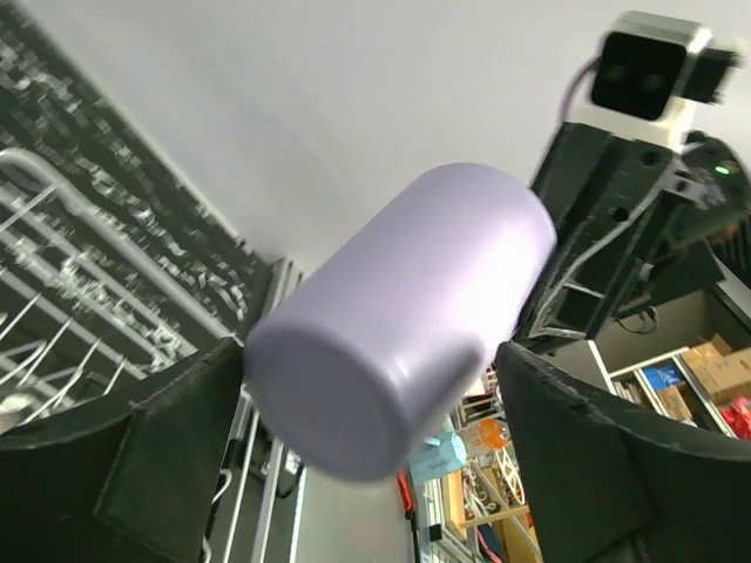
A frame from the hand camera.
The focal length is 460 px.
- the lavender tumbler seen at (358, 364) lateral displacement from the gripper axis: 0.3 centimeters to the left
